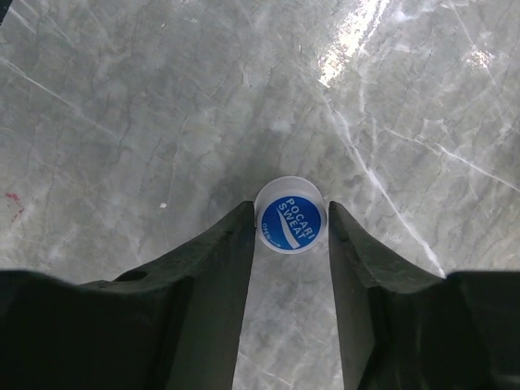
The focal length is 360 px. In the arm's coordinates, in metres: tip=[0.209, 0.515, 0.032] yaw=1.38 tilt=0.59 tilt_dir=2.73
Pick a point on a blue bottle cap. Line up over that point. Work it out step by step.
Blue bottle cap: at (290, 215)
Going straight down, the gripper lands at: (289, 210)
Offset right in the image ≈ 0.000 m
Offset up in the image ≈ 0.001 m
Image right, in the arm's axes = (cos(yaw), sin(yaw)) = (cos(1.38), sin(1.38)) = (0.190, 0.982)
Image up, in the arm's axes = (-sin(yaw), cos(yaw)) = (-0.982, 0.190)
Move = offset right · image right + offset up · image up = 0.000 · (0.190, 0.982) + 0.001 · (-0.982, 0.190) = (-0.001, 0.000) m
New position = tip + move = (0.209, 0.515) + (-0.001, 0.000) = (0.208, 0.515) m
Length of the move = √((-0.001)² + 0.000²) = 0.001 m
Lined up already (within 0.02 m)? 0.001 < 0.02, so yes
